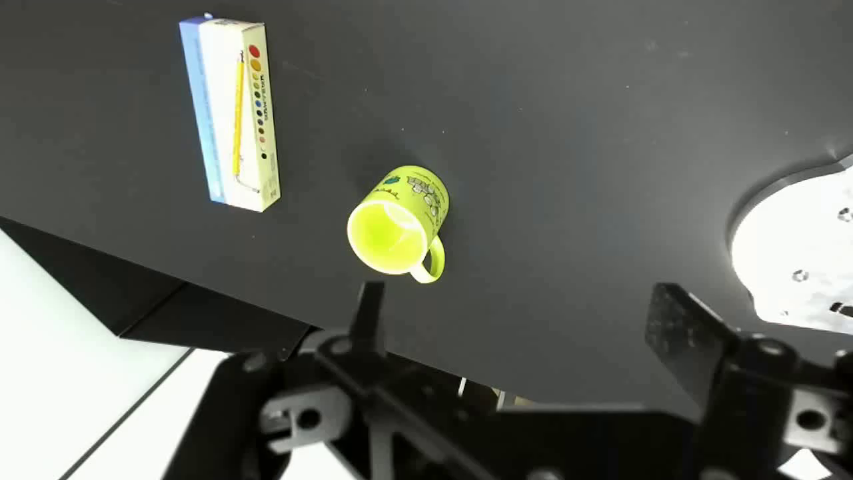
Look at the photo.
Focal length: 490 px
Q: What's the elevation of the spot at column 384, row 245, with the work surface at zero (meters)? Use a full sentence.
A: The spot at column 384, row 245 is 0.073m above the work surface.
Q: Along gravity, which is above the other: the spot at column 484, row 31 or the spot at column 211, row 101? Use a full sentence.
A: Of the spot at column 484, row 31 and the spot at column 211, row 101, the spot at column 211, row 101 is higher.
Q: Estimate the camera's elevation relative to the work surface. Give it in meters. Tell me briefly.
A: The camera is 0.494m above the work surface.
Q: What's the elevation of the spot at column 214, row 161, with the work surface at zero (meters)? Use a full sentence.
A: Relative to the work surface, the height of the spot at column 214, row 161 is 0.040m.
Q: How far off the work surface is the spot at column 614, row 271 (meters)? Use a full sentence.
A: The spot at column 614, row 271 is 0.000m above the work surface.
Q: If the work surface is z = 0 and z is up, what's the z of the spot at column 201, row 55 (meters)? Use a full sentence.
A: Measured up from the work surface, the spot at column 201, row 55 is at 0.040m.
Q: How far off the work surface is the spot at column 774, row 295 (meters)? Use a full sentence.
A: Measured up from the work surface, the spot at column 774, row 295 is at 0.028m.
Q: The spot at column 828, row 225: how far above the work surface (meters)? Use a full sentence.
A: The spot at column 828, row 225 is 0.025m above the work surface.
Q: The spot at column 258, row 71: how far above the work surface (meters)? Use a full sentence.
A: The spot at column 258, row 71 is 0.016m above the work surface.
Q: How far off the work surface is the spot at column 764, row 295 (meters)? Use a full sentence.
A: Relative to the work surface, the height of the spot at column 764, row 295 is 0.028m.
